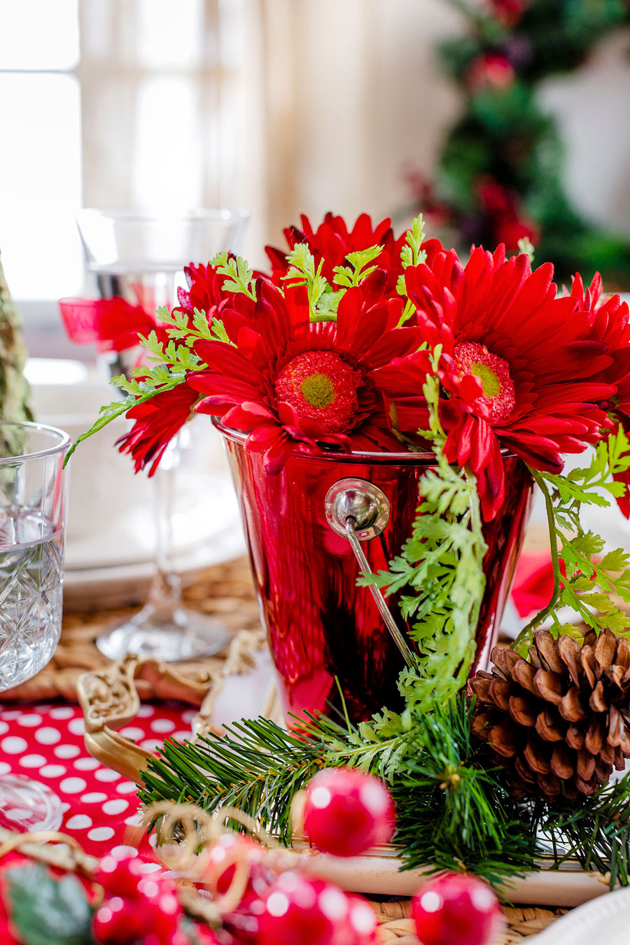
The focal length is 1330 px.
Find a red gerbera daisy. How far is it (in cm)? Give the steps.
Location: (502, 366)
Endpoints: (451, 253), (551, 470)
Size in the image = √((551 - 451)² + (470 - 253)²) = 239 px
Physical size ≈ 9.4 cm
Depth = focal length × physical size / size in the image = 1330 × 9.4 / 239 = 52.3 cm
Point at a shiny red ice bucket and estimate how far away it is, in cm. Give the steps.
Location: (332, 569)
Endpoints: (264, 609), (530, 489)
Size in the image = √((530 - 264)² + (609 - 489)²) = 292 px
Physical size ≈ 12.3 cm
Depth = focal length × physical size / size in the image = 1330 × 12.3 / 292 = 56.0 cm
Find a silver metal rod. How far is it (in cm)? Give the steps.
Location: (378, 594)
Endpoints: (346, 519), (411, 668)
Size in the image = √((411 - 346)² + (668 - 519)²) = 163 px
Physical size ≈ 6.4 cm
Depth = focal length × physical size / size in the image = 1330 × 6.4 / 163 = 52.2 cm
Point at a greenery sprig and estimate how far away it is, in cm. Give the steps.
Location: (438, 570)
Endpoints: (427, 709), (438, 346)
Size in the image = √((438 - 427)² + (709 - 346)²) = 363 px
Physical size ≈ 13.2 cm
Depth = focal length × physical size / size in the image = 1330 × 13.2 / 363 = 48.4 cm
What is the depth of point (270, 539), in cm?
57.2
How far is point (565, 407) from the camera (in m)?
0.512
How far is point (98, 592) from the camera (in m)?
0.817
